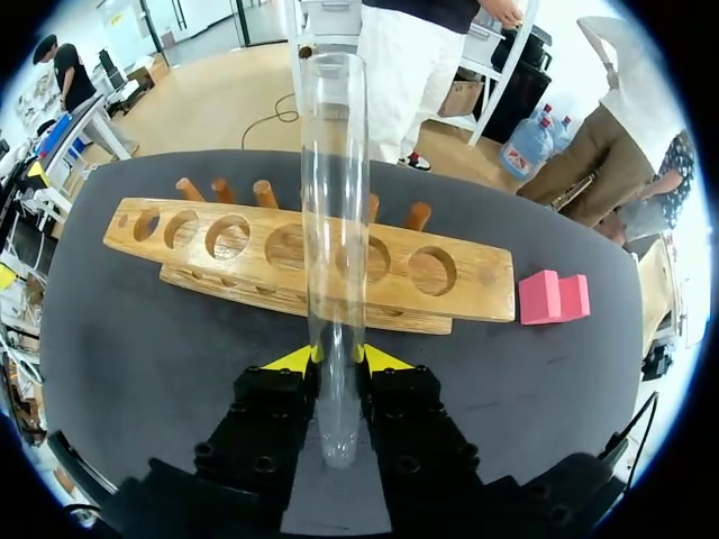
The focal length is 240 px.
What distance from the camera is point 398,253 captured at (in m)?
0.094

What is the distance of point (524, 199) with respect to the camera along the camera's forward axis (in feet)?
0.717

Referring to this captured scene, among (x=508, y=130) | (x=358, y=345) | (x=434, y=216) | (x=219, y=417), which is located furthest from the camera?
(x=508, y=130)

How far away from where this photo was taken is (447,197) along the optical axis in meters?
0.210

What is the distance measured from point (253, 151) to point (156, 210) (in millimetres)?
149

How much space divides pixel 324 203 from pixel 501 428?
227 millimetres

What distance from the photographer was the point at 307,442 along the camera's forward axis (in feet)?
0.441

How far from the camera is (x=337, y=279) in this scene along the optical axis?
0.077 m

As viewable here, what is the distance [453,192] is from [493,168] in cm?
140.1

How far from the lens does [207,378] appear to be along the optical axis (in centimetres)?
14.6

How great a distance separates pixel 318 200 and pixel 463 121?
154.6 centimetres

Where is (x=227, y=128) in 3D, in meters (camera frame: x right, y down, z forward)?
(-0.803, -0.910, 1.288)

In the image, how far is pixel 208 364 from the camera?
0.493ft

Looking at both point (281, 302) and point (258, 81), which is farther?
point (258, 81)

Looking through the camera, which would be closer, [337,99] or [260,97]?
[337,99]

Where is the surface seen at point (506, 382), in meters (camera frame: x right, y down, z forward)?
(0.138, 0.104, 0.150)

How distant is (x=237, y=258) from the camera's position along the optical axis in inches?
3.61

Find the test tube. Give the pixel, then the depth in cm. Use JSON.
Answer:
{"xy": [334, 202], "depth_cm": 7.0}
